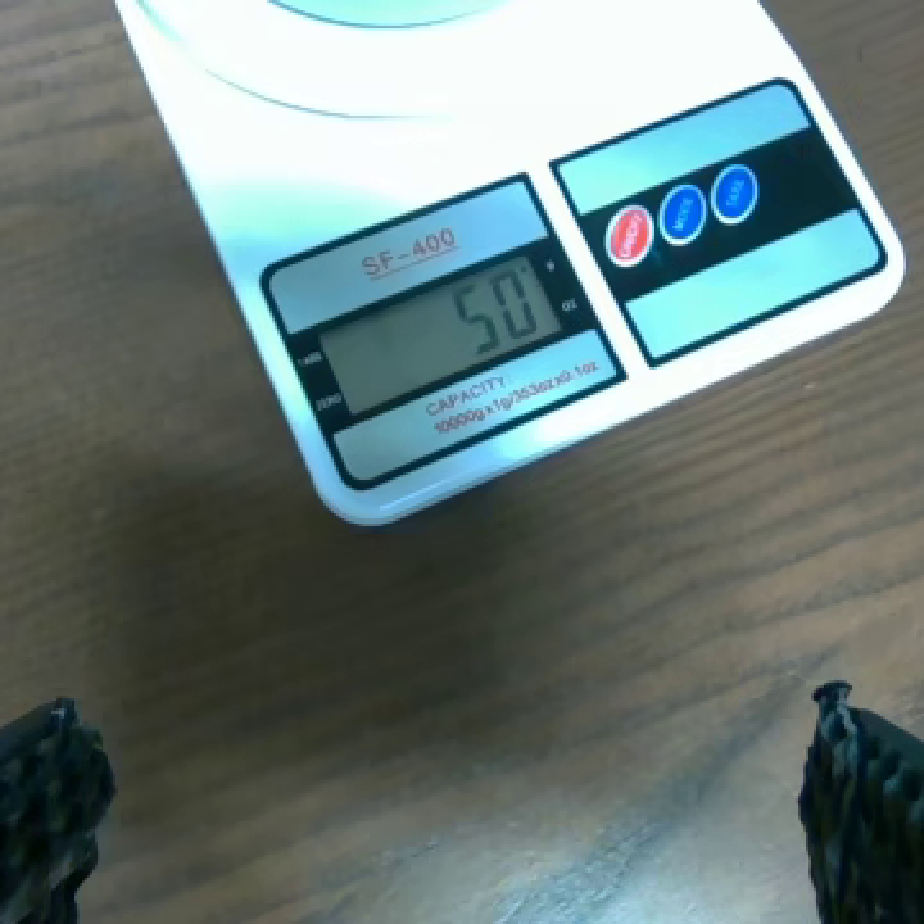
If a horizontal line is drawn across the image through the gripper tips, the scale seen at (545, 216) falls above it.
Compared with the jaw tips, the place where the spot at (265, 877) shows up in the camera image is lower.
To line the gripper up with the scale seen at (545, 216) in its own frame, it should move 2.1 centimetres right and 3.8 centimetres up.
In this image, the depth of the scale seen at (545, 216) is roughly 19.6 centimetres.
